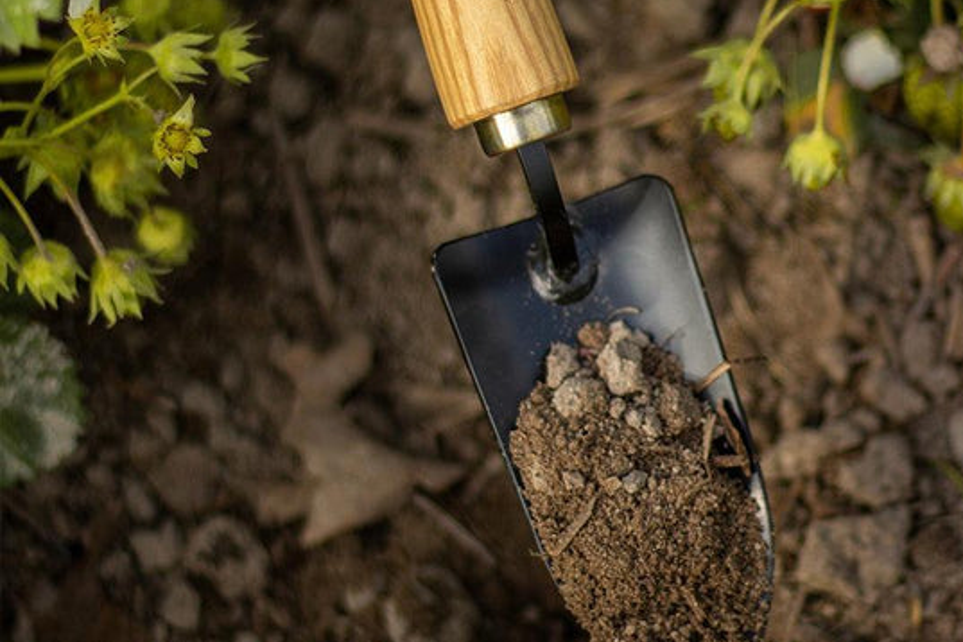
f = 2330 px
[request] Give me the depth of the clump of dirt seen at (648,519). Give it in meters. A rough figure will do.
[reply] 0.52 m
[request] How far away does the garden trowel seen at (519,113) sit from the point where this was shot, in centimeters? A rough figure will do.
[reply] 49 cm
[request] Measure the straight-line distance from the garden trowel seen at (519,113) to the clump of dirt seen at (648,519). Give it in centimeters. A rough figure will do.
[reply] 10 cm
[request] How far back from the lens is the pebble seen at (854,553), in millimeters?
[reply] 590 mm
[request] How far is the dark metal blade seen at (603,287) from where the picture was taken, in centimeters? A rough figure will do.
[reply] 56 cm
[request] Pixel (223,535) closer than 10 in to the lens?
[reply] no
